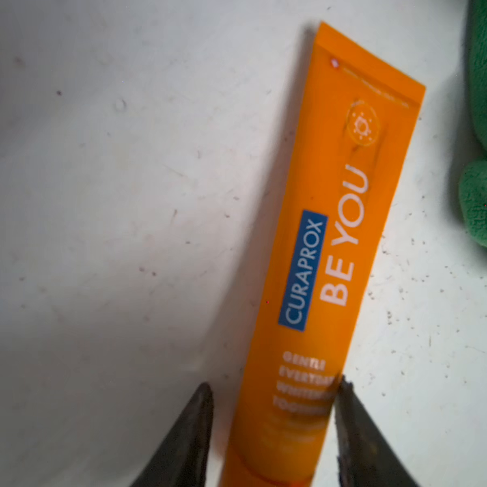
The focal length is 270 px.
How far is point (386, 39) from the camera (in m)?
0.099
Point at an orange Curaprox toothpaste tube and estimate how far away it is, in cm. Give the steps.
Position in the image: (362, 100)
Endpoints: (271, 254), (369, 275)
Size in pixels = sqrt((369 - 271)^2 + (275 - 254)^2) = 100 px
Physical size ≈ 3.4 cm
Distance from the camera = focal length * physical size / size in pixels = 270 * 3.4 / 100 = 9.2 cm
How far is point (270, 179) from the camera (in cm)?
9.2
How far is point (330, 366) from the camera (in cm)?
8.6
